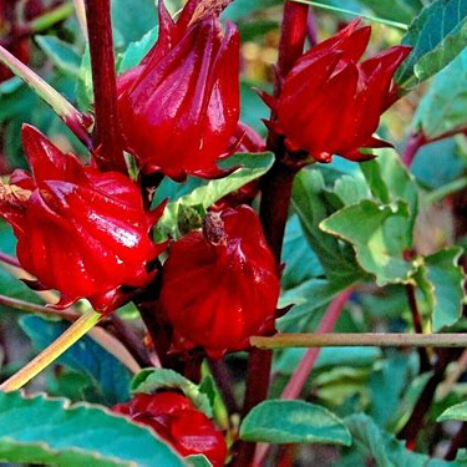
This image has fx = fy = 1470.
**How wide does the hand have to open to take the dark green leaf located at (293, 424)?**
The dark green leaf located at (293, 424): about 0.011 m.

**How long is the dark green leaf located at (293, 424) in reality?**
I'd say 0.029 m.

**Say which is more distant from the camera: the dark green leaf located at (293, 424) or the bright red fruit pod located at (183, 91).**
The dark green leaf, it's more distant.

